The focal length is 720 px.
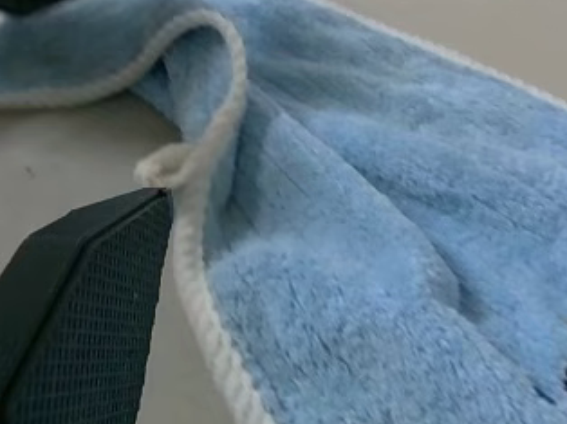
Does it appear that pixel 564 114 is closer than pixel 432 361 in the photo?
No

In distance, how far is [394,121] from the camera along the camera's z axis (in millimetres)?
284

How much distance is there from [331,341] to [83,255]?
140 millimetres

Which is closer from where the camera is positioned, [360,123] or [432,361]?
[432,361]

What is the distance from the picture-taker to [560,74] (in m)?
0.288

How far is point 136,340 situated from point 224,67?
0.210 m

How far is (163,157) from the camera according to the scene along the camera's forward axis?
25.8cm

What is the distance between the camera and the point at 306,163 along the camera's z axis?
0.853 feet

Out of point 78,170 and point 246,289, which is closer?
point 246,289

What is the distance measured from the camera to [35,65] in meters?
0.344

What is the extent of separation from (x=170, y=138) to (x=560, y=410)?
197mm

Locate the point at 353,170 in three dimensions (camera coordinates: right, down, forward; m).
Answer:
(0.025, -0.015, 0.251)

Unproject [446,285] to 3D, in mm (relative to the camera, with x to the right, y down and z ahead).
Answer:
(49, 22, 214)

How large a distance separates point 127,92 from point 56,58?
0.037 metres

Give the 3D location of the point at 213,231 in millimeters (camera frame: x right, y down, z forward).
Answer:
(-24, 7, 252)

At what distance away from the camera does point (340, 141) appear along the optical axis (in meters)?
0.271

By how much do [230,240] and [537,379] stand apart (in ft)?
0.360

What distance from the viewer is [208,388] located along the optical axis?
226mm

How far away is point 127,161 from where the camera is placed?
313mm

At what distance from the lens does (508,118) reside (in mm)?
273

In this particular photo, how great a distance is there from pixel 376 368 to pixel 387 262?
3.4cm
